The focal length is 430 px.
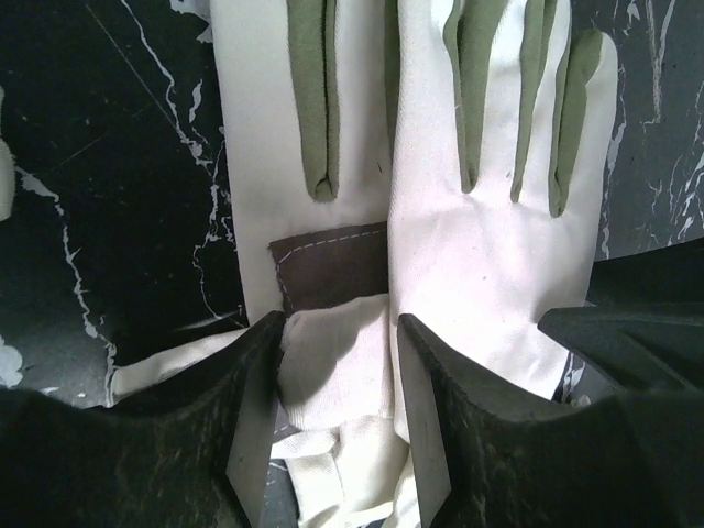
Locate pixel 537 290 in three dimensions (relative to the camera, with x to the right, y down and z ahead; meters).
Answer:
(0.094, 0.011, 0.209)

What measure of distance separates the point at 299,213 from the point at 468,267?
73 millimetres

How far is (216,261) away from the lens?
0.146m

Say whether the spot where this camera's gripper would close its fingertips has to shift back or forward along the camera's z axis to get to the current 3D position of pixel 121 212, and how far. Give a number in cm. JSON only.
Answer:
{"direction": "back", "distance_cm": 2.3}

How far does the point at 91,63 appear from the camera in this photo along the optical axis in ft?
0.371

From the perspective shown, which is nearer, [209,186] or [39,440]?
[39,440]

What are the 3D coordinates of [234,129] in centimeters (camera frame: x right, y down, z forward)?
(-3.3, -4.3, 13.2)

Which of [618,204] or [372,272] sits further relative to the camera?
[618,204]

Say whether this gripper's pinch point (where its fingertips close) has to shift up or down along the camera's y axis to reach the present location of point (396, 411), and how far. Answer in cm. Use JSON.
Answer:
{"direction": "down", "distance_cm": 3.7}

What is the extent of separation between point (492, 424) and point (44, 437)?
0.050m

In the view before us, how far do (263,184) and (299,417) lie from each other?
76 millimetres

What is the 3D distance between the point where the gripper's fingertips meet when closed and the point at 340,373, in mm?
17

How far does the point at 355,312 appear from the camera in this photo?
0.148 m

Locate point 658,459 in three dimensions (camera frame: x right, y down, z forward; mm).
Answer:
(23, 14, 32)

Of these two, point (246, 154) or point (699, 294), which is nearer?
point (246, 154)

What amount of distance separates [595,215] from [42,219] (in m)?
0.234

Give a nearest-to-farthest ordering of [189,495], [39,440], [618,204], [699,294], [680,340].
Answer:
[39,440], [189,495], [680,340], [699,294], [618,204]

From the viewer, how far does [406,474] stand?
189 millimetres

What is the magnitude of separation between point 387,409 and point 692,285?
172mm

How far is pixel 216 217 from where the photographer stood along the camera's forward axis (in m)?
0.142

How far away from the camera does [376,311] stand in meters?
0.152

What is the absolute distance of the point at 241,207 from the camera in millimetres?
142

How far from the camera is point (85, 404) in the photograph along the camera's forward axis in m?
0.136

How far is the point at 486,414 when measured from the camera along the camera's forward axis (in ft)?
0.208

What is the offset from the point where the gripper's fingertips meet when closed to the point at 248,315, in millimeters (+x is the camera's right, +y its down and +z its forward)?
(-34, -2, 6)

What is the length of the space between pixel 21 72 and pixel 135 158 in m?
0.032

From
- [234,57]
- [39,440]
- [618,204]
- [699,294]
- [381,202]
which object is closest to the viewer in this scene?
[39,440]
